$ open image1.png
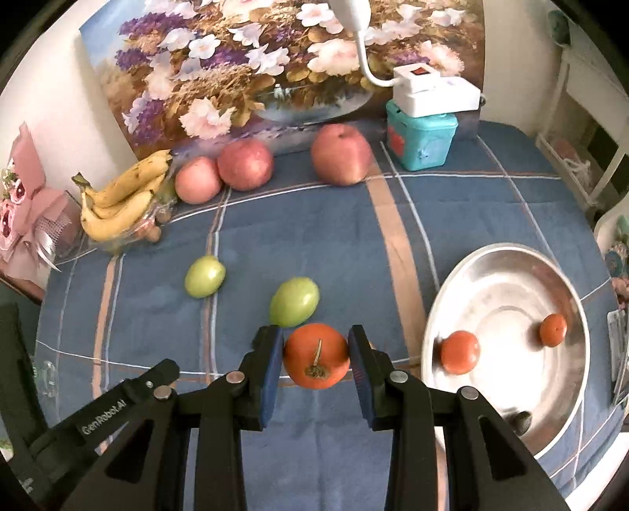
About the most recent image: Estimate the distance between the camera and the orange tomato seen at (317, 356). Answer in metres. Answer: around 0.104 m
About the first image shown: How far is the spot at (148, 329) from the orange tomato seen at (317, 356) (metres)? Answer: around 0.261 m
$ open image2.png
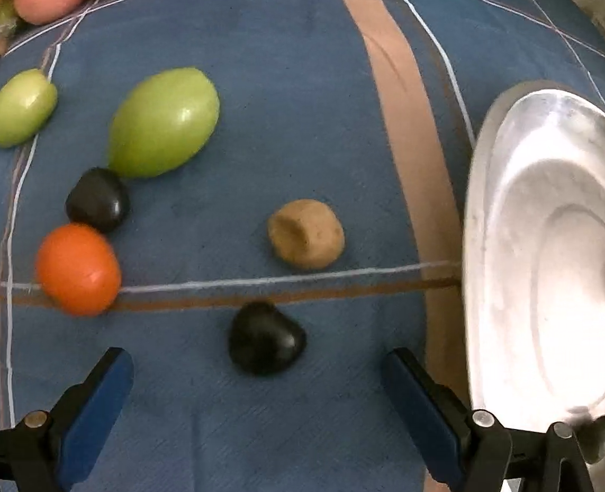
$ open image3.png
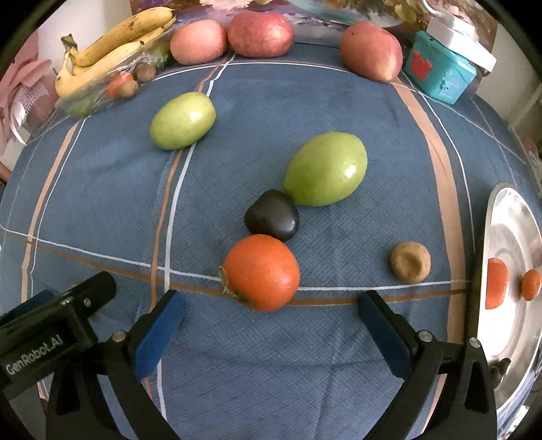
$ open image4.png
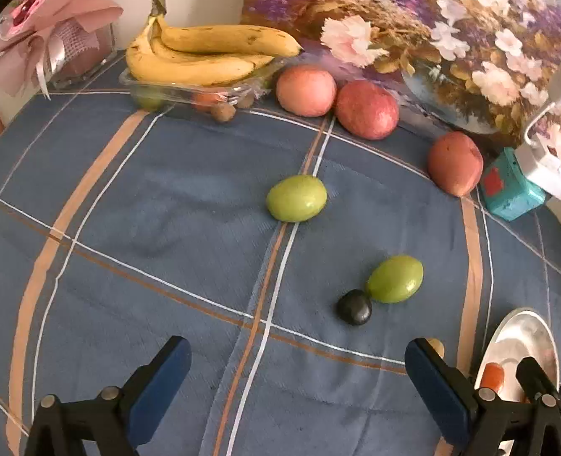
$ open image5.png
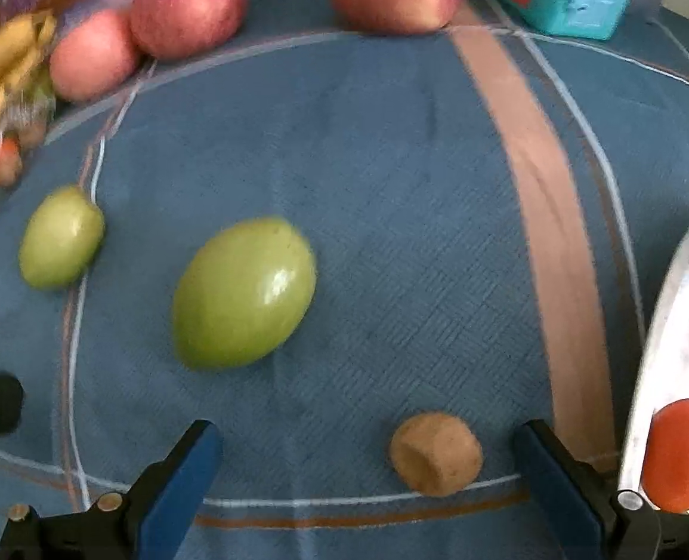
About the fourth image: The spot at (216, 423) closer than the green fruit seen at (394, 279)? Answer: yes
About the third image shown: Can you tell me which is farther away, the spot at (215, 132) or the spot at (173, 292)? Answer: the spot at (215, 132)
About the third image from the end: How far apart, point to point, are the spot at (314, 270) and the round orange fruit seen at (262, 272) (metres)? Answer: around 0.040 m
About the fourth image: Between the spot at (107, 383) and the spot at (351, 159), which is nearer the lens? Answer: the spot at (107, 383)
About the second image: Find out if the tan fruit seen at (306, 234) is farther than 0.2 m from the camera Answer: no
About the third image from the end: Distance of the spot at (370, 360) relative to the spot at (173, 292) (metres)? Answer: around 0.115 m
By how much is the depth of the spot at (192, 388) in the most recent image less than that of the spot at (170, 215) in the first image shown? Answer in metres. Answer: 0.201 m
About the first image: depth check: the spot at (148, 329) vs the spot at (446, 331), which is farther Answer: the spot at (148, 329)
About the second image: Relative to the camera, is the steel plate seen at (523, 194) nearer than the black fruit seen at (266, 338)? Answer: no
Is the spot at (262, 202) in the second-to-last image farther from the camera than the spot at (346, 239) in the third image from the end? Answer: yes
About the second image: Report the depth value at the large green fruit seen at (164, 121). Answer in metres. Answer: around 0.107 m
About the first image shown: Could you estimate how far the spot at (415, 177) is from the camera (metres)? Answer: around 0.287 m
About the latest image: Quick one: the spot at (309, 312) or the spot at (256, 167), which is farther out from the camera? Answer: the spot at (256, 167)
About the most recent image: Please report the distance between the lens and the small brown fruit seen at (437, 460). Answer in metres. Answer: around 0.087 m
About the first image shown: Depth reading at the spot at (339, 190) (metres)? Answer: around 0.292 m
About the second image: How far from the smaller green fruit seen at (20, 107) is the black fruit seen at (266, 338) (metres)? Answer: around 0.177 m
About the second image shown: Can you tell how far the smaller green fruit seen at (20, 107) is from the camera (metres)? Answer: around 0.116 m
